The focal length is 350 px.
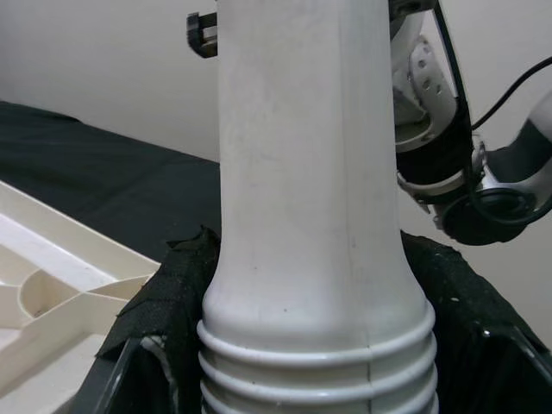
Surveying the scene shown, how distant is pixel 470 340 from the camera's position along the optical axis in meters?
0.060

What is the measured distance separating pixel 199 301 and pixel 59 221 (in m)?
0.230

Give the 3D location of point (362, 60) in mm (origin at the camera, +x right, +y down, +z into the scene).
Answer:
(15, -26, 62)

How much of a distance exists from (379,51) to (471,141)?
0.217 meters

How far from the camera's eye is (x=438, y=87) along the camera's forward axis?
205 millimetres

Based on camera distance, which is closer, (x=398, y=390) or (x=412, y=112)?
(x=398, y=390)

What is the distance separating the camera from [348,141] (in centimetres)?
6.1

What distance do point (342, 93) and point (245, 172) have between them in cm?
2.2

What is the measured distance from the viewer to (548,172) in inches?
9.95

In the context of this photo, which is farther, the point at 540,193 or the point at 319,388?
the point at 540,193

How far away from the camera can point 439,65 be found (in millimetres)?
203

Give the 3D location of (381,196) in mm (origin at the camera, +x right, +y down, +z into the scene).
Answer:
(19, -2, 64)

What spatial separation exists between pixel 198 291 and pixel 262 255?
2.0 cm

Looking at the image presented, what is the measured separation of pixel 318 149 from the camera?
0.061 metres

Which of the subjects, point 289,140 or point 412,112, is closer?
point 289,140

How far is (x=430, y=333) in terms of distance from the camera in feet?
0.214

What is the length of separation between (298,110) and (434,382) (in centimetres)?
5.6

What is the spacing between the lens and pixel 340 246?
60 mm

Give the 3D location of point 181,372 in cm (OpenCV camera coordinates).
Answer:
(-1.7, 2.9, 6.2)

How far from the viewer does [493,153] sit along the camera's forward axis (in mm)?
287

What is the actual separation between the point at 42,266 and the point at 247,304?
0.223 metres
